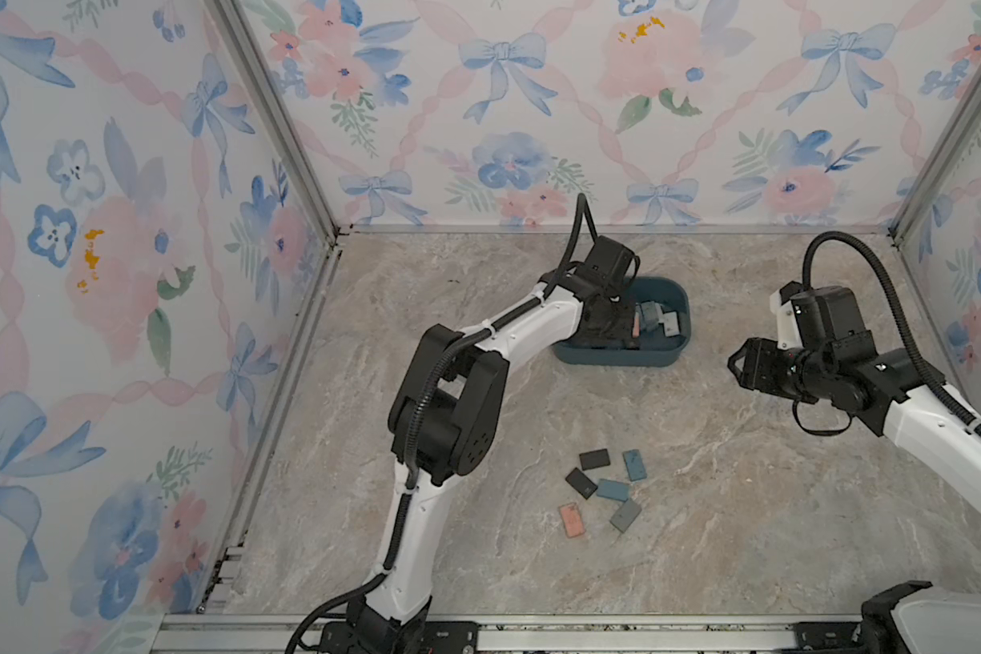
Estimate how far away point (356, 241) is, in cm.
122.2
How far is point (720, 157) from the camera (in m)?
1.13
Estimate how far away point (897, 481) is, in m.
0.90
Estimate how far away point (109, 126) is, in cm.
67.3
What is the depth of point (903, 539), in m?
0.85
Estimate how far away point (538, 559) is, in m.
0.83
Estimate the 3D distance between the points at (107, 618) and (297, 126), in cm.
77.0
